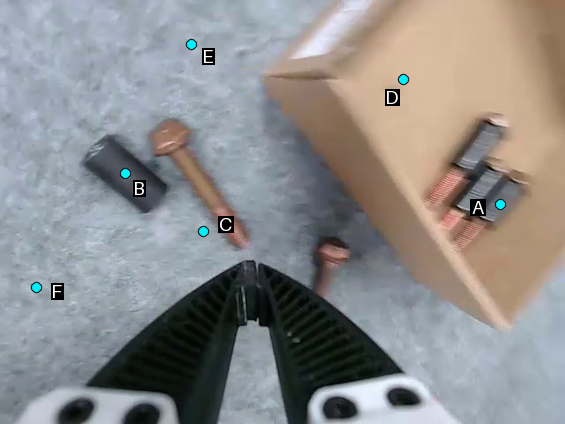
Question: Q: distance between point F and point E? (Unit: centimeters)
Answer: 13.2 centimetres

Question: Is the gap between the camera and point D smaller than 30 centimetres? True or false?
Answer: True

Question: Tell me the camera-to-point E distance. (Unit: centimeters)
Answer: 18.4 centimetres

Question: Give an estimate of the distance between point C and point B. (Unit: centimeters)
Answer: 5.4 centimetres

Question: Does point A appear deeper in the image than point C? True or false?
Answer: True

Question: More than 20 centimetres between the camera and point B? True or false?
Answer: False

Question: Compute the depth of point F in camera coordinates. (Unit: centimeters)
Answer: 18.4 centimetres

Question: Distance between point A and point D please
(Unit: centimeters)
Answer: 9.7 centimetres

